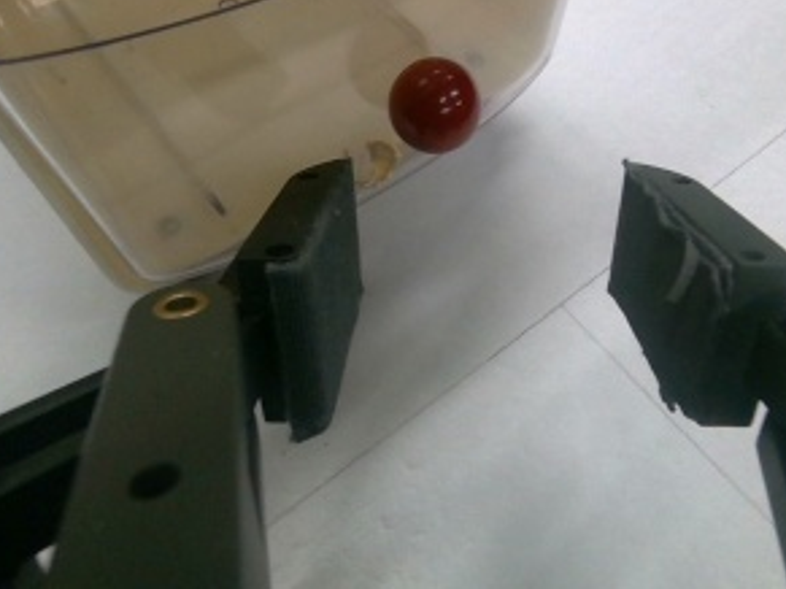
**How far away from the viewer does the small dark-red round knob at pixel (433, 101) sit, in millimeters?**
105

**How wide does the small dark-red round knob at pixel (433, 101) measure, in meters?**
0.016

